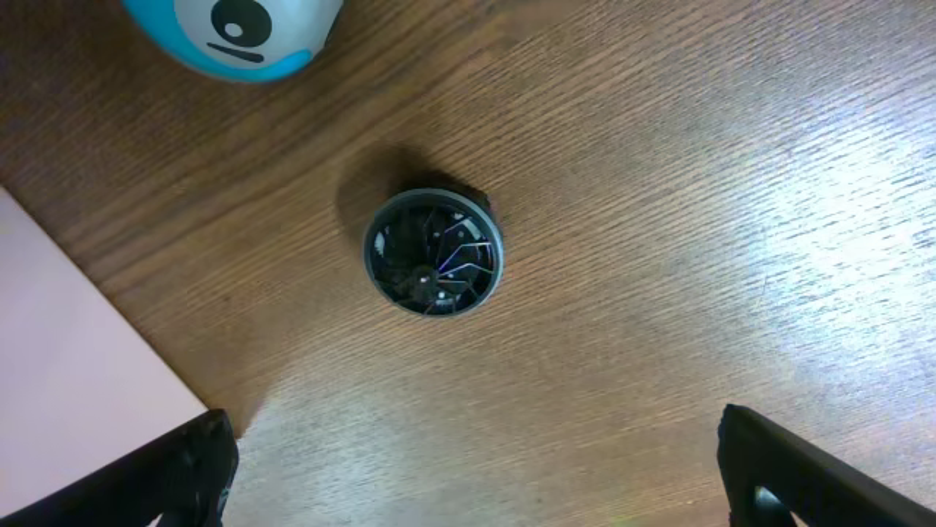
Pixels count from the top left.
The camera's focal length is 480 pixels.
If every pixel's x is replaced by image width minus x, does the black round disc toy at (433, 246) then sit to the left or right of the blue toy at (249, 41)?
Left.
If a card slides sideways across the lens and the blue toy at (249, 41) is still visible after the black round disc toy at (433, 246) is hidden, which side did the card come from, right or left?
Right.
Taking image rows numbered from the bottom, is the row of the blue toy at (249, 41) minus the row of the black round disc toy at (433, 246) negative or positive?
Positive.
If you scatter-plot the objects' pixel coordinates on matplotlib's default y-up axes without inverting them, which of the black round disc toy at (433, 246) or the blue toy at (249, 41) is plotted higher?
The black round disc toy.
